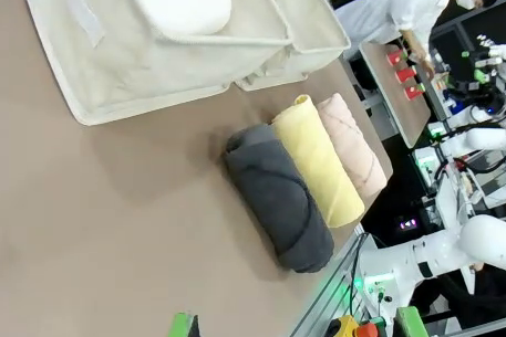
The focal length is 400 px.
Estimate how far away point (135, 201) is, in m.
0.386
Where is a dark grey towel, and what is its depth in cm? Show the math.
Pixel: (264, 172)
Opposite edges: (241, 132), (318, 268)
Apparent span = sqrt((318 - 241)**2 + (268 - 132)**2) = 156 px
Physical span ~ 20.4 cm
Distance from the camera = focal length * physical span / apparent span = 400 * 20.4 / 156 = 52.3 cm
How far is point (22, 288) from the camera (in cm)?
26.3
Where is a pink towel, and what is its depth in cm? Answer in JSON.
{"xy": [362, 167], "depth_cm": 79.0}
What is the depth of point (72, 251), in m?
0.312
